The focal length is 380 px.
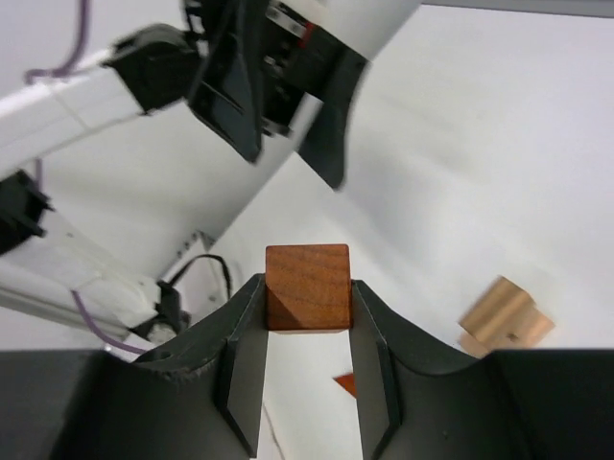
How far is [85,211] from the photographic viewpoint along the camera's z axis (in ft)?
2.680

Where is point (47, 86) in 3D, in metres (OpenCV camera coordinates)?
(-0.237, -0.132, 0.332)

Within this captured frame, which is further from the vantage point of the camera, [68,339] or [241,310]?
[68,339]

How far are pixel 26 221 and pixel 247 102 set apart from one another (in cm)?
32.9

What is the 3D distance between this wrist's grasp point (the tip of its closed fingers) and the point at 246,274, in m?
0.589

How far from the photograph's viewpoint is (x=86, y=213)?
82.0 cm

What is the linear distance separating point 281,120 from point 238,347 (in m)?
0.289

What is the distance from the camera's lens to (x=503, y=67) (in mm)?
552

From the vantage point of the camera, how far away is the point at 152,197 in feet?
2.821

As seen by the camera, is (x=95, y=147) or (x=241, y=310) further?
(x=95, y=147)

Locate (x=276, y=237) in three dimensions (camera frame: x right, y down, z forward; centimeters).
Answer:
(-7.0, 0.5, 71.1)

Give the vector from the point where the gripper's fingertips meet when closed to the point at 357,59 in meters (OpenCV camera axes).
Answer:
(0.040, -0.171, 0.172)

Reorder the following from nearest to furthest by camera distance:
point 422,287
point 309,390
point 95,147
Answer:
point 422,287 → point 309,390 → point 95,147

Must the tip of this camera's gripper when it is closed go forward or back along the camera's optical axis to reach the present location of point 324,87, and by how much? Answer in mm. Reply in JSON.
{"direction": "forward", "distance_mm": 178}

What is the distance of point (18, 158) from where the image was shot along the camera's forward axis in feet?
1.177

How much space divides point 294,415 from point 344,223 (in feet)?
0.956

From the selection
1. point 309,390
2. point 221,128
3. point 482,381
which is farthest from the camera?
point 309,390

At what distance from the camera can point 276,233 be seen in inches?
28.25

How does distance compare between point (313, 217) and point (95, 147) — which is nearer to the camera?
point (313, 217)

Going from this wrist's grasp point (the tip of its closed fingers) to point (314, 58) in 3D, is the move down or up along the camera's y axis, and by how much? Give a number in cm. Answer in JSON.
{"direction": "up", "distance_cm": 16.7}

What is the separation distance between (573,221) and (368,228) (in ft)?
0.858

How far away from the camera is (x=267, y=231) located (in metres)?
0.741

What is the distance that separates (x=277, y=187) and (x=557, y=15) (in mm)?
540

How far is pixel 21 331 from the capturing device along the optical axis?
2.568 ft

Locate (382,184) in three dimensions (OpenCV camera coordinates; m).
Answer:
(0.108, -0.079, 0.598)

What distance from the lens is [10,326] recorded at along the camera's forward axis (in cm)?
76.8

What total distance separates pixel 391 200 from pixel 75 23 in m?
0.592
